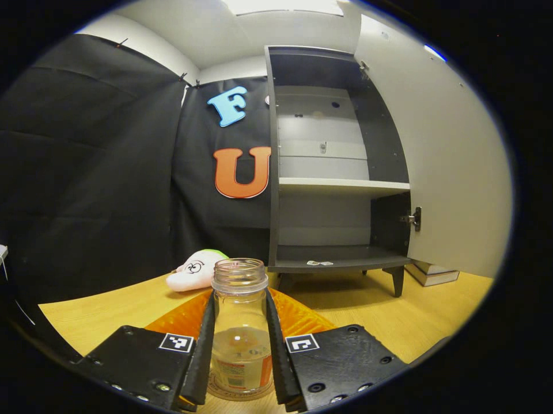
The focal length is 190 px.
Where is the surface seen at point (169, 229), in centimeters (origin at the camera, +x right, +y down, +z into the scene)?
(-56.5, 13.9, 85.0)

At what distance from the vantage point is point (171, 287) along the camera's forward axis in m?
0.38

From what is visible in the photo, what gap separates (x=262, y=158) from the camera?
870mm

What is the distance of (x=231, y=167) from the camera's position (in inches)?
34.59

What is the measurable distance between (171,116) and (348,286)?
126.1cm

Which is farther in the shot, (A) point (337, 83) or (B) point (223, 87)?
(B) point (223, 87)

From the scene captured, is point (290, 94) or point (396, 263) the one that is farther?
point (290, 94)

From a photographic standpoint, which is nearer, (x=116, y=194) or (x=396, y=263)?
(x=396, y=263)

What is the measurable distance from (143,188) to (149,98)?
60.7cm

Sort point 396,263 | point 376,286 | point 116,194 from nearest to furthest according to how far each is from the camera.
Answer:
point 396,263, point 376,286, point 116,194

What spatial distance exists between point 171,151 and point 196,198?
34.5 centimetres

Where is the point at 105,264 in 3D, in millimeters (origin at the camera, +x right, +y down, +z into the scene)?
(-748, 299, 517)

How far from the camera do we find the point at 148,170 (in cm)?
73.4

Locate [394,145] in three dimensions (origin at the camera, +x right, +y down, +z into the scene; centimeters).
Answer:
(34.5, -19.5, 41.8)

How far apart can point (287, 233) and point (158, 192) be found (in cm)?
67.8

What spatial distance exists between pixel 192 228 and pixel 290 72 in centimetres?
96.6

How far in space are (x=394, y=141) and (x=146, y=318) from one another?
2.578ft

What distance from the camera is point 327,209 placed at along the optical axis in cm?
64.2

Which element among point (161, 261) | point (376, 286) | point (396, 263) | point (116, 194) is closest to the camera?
point (396, 263)

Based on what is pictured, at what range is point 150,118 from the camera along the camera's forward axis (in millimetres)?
702

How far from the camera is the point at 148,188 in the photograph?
74.4 cm

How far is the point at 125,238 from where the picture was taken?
626mm

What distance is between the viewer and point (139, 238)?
2.270ft
